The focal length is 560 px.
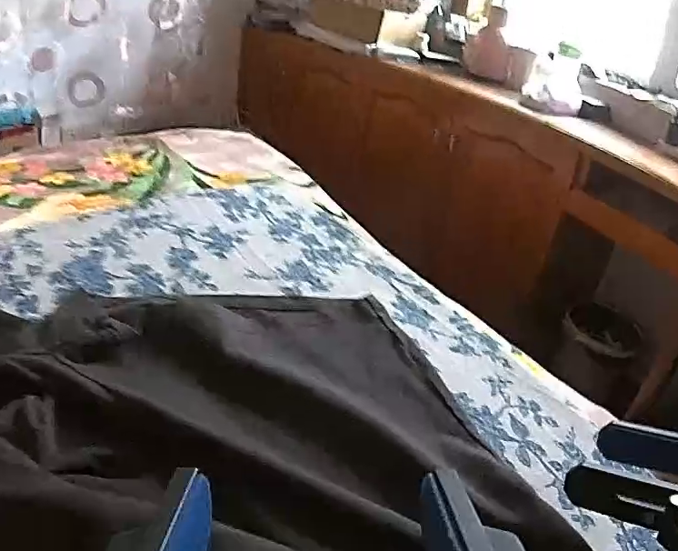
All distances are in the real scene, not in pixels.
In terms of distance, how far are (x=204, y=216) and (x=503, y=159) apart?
45.24 inches

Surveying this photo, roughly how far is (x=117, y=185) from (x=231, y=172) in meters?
0.280

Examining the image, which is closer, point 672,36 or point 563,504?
point 563,504

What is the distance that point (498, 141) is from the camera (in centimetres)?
146.3

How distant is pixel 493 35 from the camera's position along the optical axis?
167.8 cm

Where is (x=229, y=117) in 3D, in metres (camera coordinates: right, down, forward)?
(-0.470, -0.700, 2.388)

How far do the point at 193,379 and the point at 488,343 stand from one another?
0.210 metres

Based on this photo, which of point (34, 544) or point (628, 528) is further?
point (628, 528)

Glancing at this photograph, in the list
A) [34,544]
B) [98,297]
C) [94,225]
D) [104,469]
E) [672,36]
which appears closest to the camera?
[34,544]

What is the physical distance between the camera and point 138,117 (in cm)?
212.1

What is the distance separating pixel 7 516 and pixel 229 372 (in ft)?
0.483

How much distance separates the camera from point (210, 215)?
0.499 metres

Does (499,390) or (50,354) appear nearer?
(50,354)

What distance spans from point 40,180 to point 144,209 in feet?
2.864

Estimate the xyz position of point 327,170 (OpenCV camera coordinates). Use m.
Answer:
(-0.039, -0.383, 2.038)

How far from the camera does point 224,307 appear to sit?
35.9cm

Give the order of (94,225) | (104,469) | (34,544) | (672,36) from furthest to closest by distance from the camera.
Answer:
1. (672,36)
2. (94,225)
3. (104,469)
4. (34,544)

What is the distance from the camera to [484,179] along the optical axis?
60.17 inches

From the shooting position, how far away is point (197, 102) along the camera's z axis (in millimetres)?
2258

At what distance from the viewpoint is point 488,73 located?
1.727 metres

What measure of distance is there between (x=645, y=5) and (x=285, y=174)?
1.291 metres

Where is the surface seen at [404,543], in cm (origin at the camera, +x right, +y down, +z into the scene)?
(3.0, 11.7, 22.9)

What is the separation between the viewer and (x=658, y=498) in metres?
0.161
